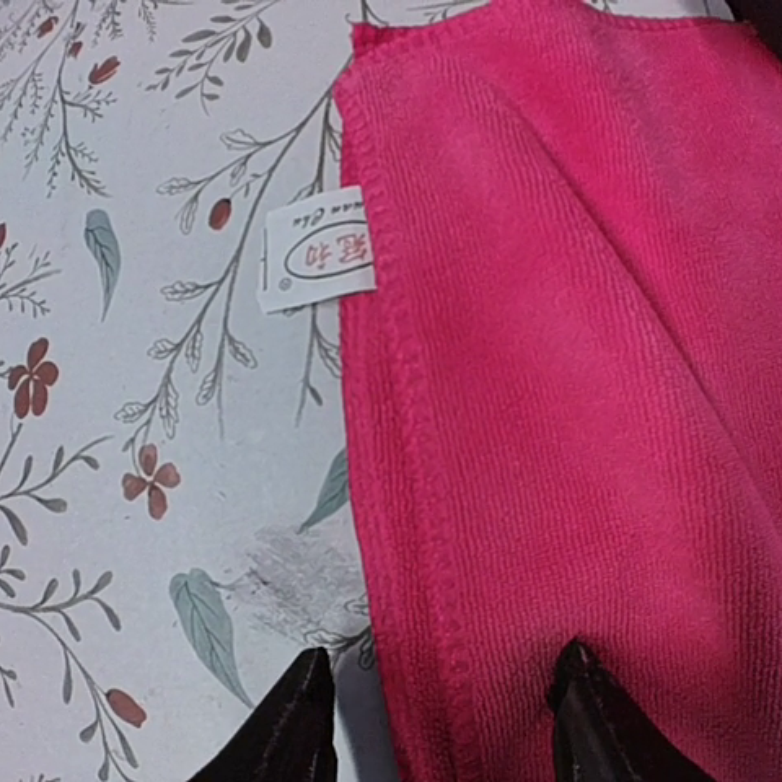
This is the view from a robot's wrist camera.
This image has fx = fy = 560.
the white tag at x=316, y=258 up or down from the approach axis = up
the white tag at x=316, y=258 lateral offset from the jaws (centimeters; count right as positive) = -2.6
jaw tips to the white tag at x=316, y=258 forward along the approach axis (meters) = 0.052
